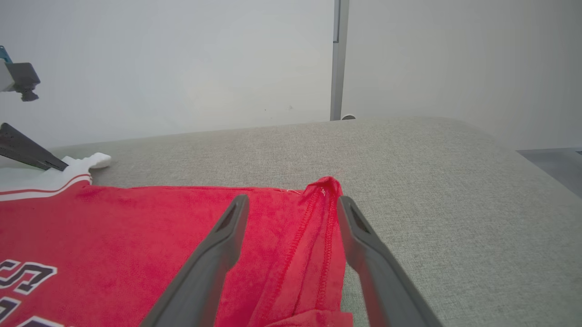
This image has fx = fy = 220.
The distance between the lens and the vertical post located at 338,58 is 22.5 inches.
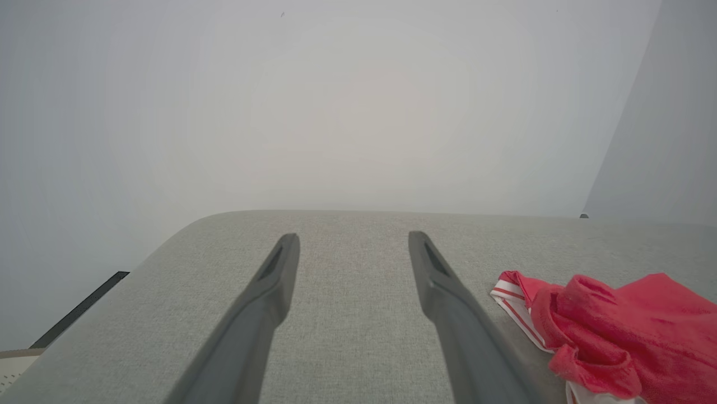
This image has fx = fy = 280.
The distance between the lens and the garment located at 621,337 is 6.7 inches.
